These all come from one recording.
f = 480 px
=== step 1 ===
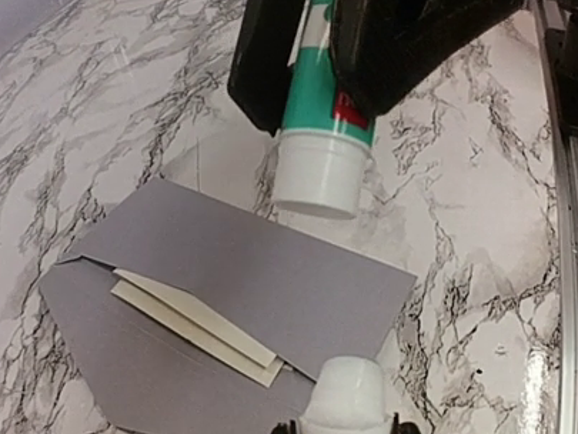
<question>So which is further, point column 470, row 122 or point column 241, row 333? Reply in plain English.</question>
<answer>Between point column 470, row 122 and point column 241, row 333, the greater distance from the camera belongs to point column 470, row 122.</answer>
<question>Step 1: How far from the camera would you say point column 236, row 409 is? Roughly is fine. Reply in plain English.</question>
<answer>The range from the camera to point column 236, row 409 is 247 mm.</answer>
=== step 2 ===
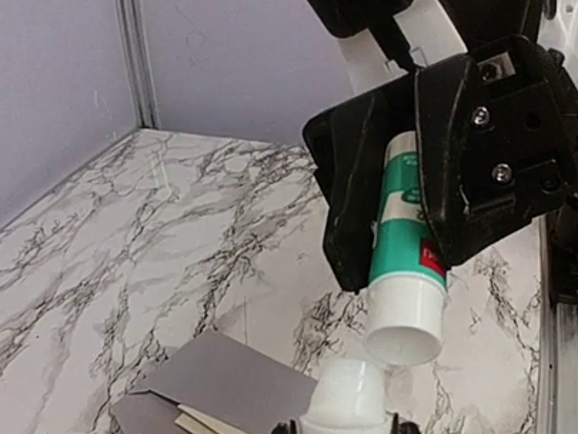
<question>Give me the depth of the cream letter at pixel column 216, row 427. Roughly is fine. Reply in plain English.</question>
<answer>The range from the camera to the cream letter at pixel column 216, row 427 is 346 mm.</answer>
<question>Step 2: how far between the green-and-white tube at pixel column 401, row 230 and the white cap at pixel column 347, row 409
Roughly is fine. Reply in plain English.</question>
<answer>The vector from the green-and-white tube at pixel column 401, row 230 to the white cap at pixel column 347, row 409 has a length of 47 mm.</answer>
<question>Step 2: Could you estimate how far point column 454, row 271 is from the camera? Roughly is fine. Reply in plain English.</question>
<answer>Point column 454, row 271 sits 489 mm from the camera.</answer>
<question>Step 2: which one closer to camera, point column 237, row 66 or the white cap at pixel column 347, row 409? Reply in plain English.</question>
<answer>Checking point column 237, row 66 against the white cap at pixel column 347, row 409, the one with less depth is the white cap at pixel column 347, row 409.</answer>
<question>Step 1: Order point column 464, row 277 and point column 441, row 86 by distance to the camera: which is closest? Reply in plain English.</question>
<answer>Between point column 464, row 277 and point column 441, row 86, the one that comes first in depth is point column 464, row 277.</answer>
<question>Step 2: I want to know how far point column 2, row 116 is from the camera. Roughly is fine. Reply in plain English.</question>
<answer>Point column 2, row 116 is at a depth of 637 mm.</answer>
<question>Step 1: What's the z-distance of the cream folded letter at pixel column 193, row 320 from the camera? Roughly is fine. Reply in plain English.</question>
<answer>The distance from the camera to the cream folded letter at pixel column 193, row 320 is 274 mm.</answer>
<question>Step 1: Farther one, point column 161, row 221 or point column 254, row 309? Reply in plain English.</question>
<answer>Given point column 161, row 221 and point column 254, row 309, the farther one from the lens is point column 161, row 221.</answer>
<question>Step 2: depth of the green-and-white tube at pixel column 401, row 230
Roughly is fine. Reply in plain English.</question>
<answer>The distance between the lens and the green-and-white tube at pixel column 401, row 230 is 116 mm.</answer>
